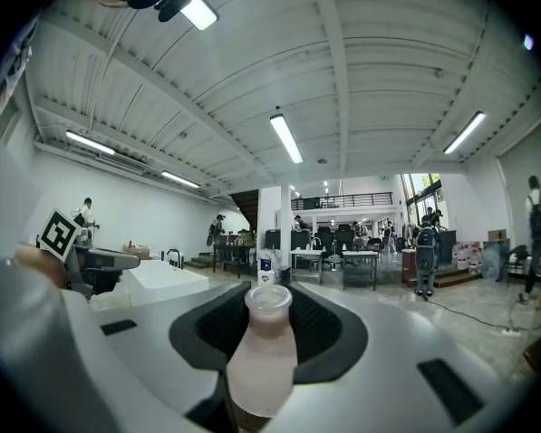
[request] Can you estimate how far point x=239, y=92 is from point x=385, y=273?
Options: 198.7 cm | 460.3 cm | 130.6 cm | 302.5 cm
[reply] 460.3 cm
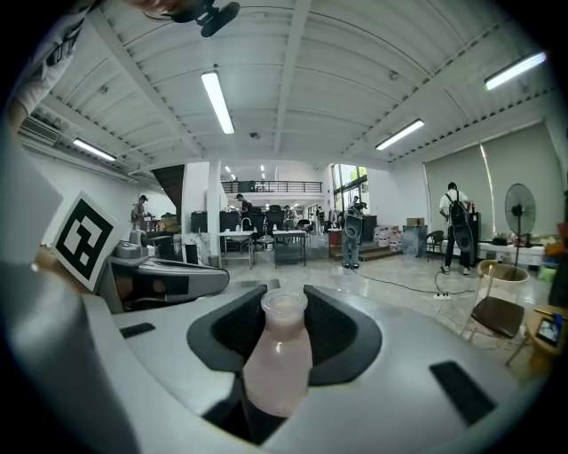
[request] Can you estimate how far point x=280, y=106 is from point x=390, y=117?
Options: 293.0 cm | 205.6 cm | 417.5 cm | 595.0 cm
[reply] 205.6 cm
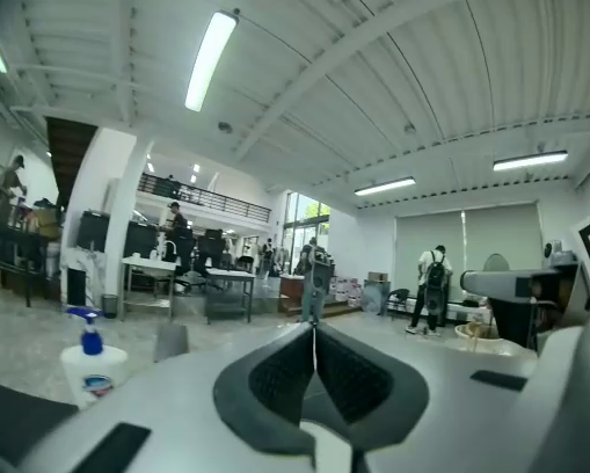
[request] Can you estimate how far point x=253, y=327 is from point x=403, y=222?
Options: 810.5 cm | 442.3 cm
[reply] 442.3 cm
